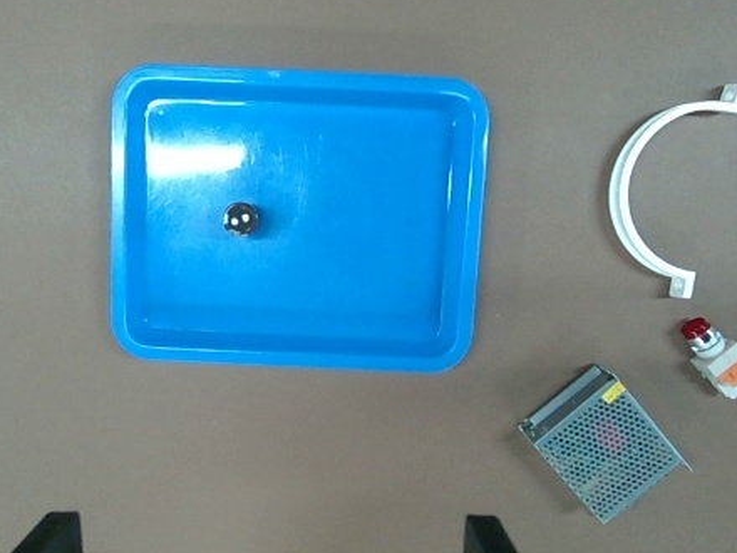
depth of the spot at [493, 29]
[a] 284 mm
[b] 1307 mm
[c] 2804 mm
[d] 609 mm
d
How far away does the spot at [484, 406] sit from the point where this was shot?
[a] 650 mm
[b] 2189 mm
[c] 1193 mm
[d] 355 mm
a
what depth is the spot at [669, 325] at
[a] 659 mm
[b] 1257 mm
a
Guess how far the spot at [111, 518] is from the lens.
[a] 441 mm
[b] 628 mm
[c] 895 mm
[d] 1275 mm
b
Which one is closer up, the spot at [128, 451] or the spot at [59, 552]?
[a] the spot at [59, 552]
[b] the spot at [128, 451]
a
